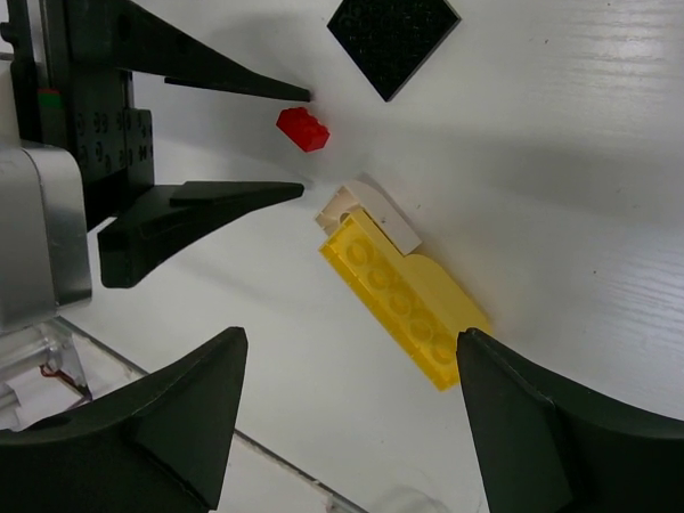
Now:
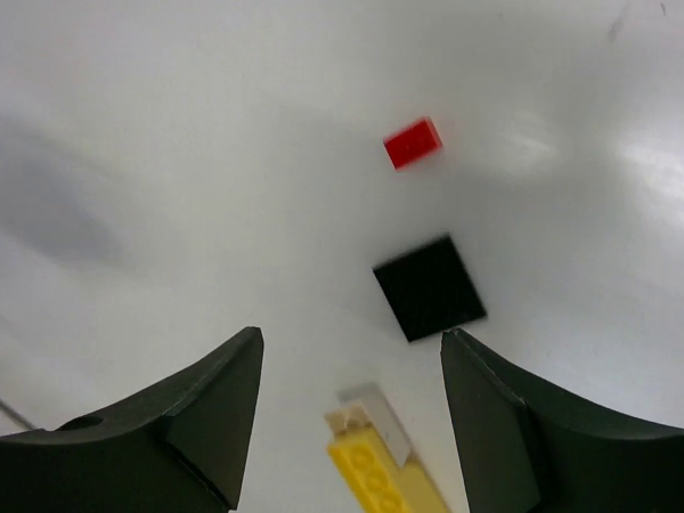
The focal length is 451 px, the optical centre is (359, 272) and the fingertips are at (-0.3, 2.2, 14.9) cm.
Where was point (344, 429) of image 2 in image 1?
[337, 225]
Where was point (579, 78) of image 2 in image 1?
out of view
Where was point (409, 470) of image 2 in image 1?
[419, 258]
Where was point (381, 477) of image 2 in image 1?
[385, 269]
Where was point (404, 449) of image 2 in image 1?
[410, 238]
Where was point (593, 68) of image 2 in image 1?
out of view
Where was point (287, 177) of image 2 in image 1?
out of view
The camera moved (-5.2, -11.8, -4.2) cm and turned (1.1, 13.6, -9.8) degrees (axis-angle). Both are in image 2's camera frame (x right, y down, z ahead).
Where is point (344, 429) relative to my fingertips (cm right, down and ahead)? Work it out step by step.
Same point in image 1: (337, 225)
Lens distortion: small
With the camera's turn undone = (337, 225) rotated by (-1.1, -13.6, 9.8) degrees = (235, 220)
Disparity in y = 220 - 429 = -209 px
Pixels from centre = 220 - 272 = -52 px
Depth = (focal length * move down - pixels from centre * move ahead) / disparity = (451 * (-11.8) - (-52) * (-4.2)) / (-209) = (-5321.8 - 218.4) / (-209) = -5540.2 / (-209) = 26.5 cm
Right of the camera = (x - centre x) * depth / focal length = (344 - 359) * 26.5 / 451 = -0.9 cm
Down from the camera = (y - centre y) * depth / focal length = (429 - 272) * 26.5 / 451 = 9.2 cm
From the fingertips = (right, down, depth) - fingertips = (-0.9, 9.2, 26.5) - (-0.3, 2.2, 14.9) = (-0.6, 7.0, 11.6) cm
Between the fingers? no
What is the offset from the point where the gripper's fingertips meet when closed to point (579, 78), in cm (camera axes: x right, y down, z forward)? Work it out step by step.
Same point in image 1: out of view, so can't triangulate
Depth by eye: about 18.9 cm
Right of the camera: about 9.4 cm
Down from the camera: about -8.3 cm
From the fingertips = (right, down, depth) - fingertips = (9.4, -8.3, 18.9) - (-0.3, 2.2, 14.9) = (9.7, -10.5, 4.0) cm
Between the fingers? no
